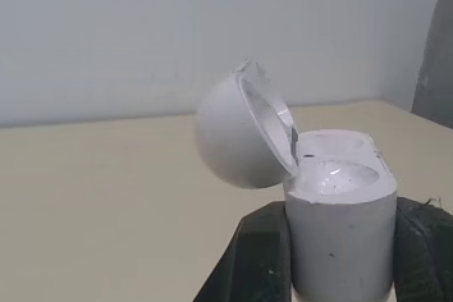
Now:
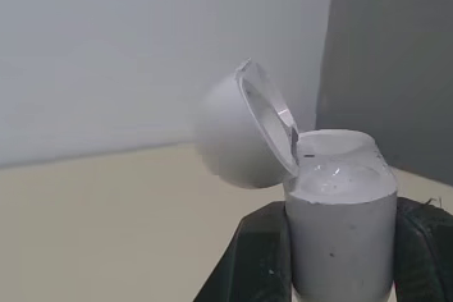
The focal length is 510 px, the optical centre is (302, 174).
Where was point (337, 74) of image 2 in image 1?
[445, 47]
